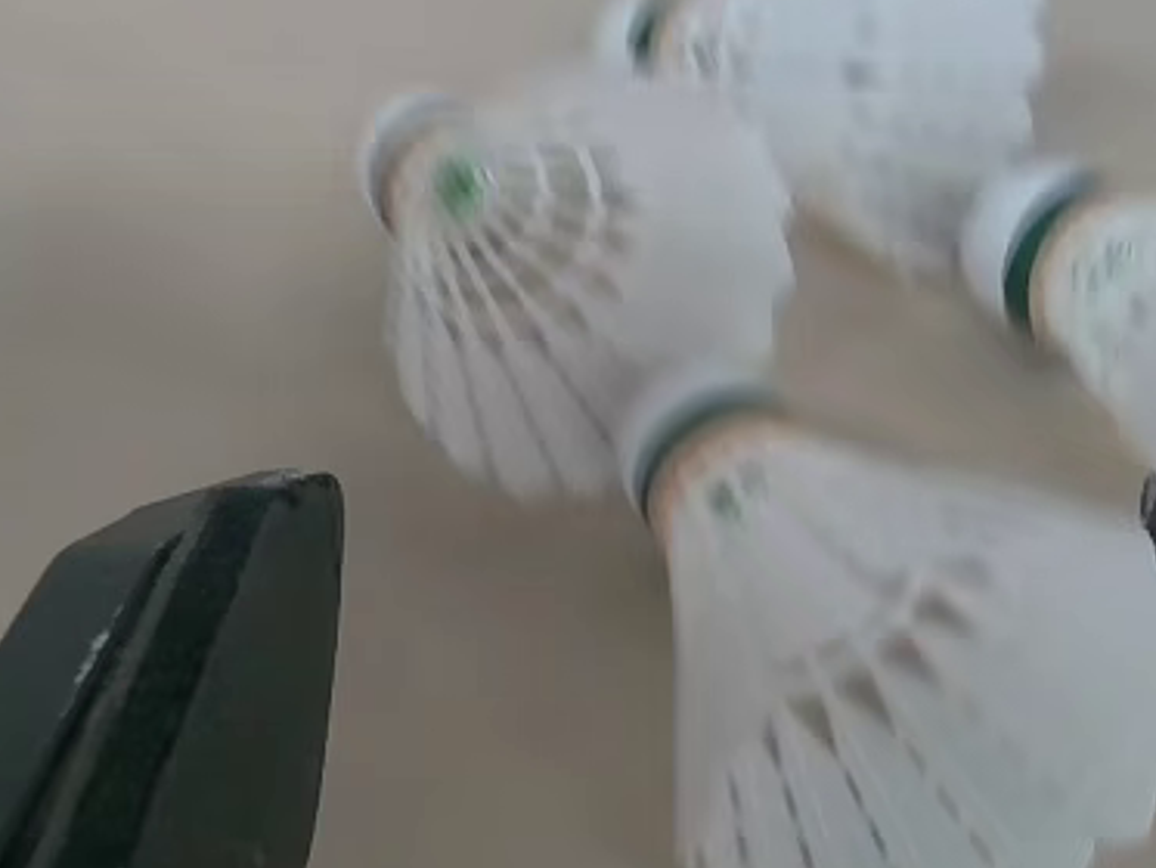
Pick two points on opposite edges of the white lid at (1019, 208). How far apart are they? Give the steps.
Real size ≈ 2.3 cm
Edges: (971, 289), (1049, 159)
Apparent size = √((1049 - 971)² + (289 - 159)²) = 152 px
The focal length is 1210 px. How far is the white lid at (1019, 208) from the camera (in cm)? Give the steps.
Depth = focal length × real size / apparent size = 1210 × 2.3 / 152 = 18.3 cm
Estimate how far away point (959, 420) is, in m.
0.16
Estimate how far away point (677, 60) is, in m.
0.20
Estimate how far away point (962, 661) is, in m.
0.12
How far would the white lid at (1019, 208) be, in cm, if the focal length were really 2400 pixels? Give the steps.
Depth = focal length × real size / apparent size = 2400 × 2.3 / 152 = 36.3 cm
